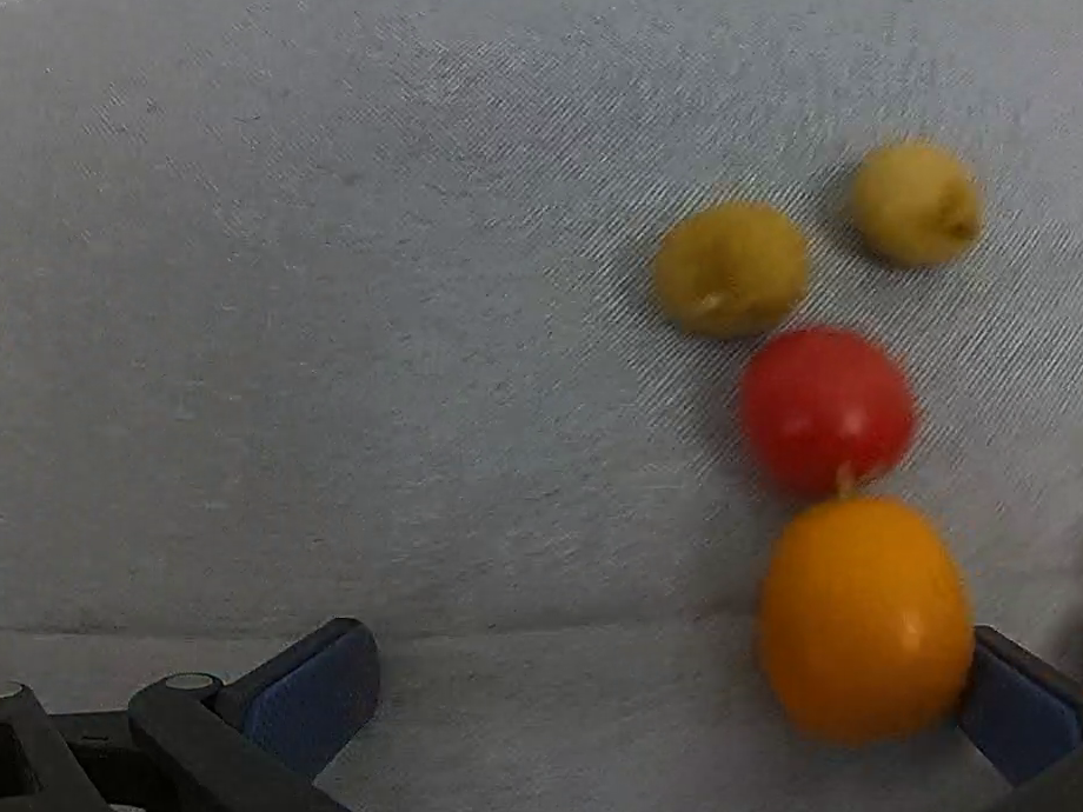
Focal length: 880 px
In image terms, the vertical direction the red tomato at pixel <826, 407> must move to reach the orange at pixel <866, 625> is down.
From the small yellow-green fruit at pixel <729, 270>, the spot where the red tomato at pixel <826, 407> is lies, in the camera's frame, 1.5 centimetres to the right, 2.5 centimetres down and 1.2 centimetres back.
